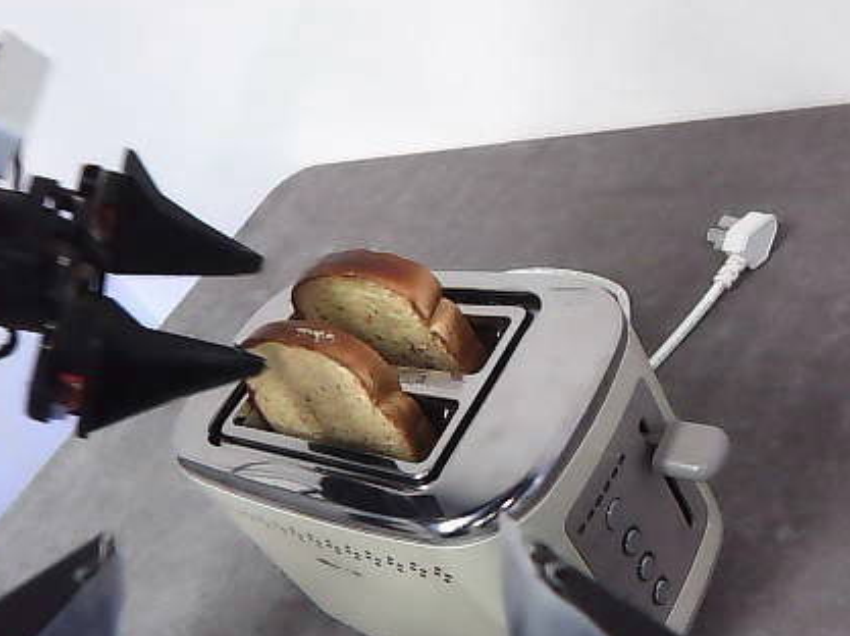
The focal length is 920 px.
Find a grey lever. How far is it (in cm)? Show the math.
Pixel: (692, 453)
Edge pixels: (685, 479), (696, 424)
Size in the image = √((696 − 685)² + (479 − 424)²) = 56 px
True size ≈ 2.6 cm
Depth = focal length × true size ÷ size in the image = 920 × 2.6 ÷ 56 = 42.7 cm
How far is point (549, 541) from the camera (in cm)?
37.9
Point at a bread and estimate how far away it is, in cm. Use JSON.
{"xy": [325, 388], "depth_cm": 44.3}
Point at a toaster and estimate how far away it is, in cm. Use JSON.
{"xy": [565, 439], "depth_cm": 37.8}
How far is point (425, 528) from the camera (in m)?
0.385
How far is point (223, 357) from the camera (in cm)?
41.1
